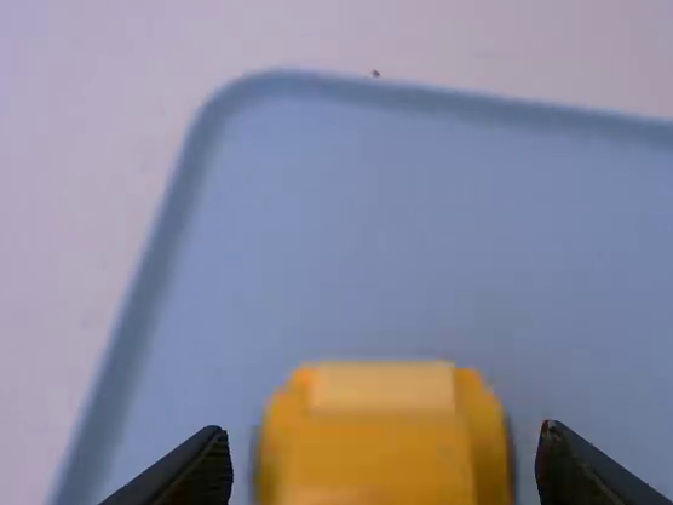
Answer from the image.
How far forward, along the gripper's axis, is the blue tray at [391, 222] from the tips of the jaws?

Estimated 95 mm.

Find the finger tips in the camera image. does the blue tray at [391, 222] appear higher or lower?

The blue tray at [391, 222] is higher in the camera image.

